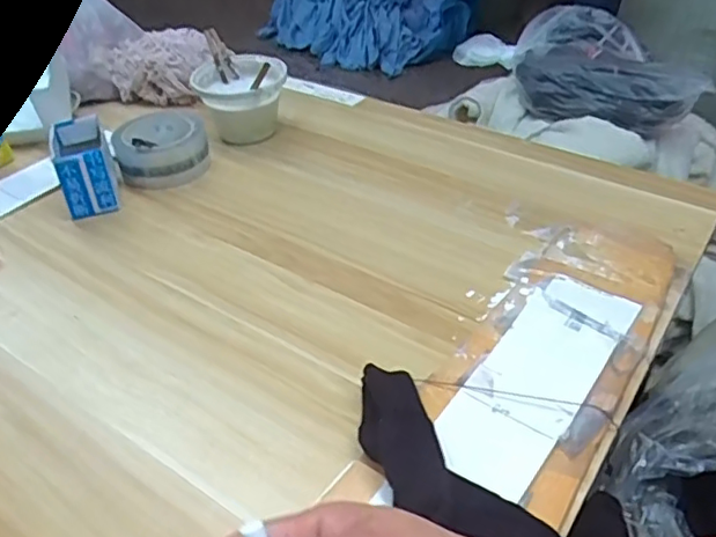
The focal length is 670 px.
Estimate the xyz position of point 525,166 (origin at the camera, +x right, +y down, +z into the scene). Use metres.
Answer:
(0.186, -0.113, 0.737)

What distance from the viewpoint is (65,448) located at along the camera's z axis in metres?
0.472

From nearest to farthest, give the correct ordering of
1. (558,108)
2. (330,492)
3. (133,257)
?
1. (330,492)
2. (133,257)
3. (558,108)

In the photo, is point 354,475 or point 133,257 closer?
point 354,475

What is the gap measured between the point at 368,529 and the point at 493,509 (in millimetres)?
175

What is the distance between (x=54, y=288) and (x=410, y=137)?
1.394ft

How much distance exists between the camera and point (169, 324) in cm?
56.7

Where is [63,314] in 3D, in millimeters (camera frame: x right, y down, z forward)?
(-257, 40, 580)

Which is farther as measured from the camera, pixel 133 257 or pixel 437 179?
pixel 437 179

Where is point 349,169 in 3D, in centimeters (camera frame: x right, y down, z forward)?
(-0.9, -11.0, 74.3)

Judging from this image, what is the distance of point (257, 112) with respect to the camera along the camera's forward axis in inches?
31.24

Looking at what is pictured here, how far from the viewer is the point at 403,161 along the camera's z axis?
75.7 centimetres

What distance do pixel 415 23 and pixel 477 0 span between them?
0.824 ft

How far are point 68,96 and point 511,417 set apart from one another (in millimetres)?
686

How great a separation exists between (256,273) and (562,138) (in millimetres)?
660

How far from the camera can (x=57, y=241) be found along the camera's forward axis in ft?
2.186

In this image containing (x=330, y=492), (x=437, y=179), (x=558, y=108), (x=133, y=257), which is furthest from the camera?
(x=558, y=108)

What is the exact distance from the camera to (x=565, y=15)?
117.9cm

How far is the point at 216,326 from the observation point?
0.562m

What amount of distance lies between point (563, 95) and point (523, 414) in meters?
0.722

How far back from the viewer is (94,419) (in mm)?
491

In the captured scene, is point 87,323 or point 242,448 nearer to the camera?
point 242,448

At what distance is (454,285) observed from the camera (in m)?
0.592
